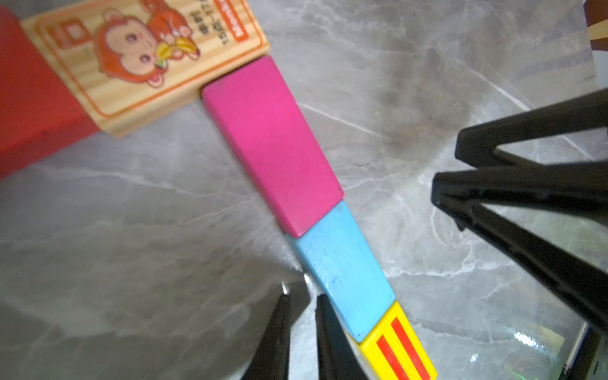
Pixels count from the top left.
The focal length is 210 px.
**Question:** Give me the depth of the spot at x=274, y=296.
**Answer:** about 9.7 cm

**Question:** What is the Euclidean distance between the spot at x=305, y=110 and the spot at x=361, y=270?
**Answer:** about 7.5 cm

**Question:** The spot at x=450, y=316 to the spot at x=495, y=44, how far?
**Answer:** about 19.2 cm

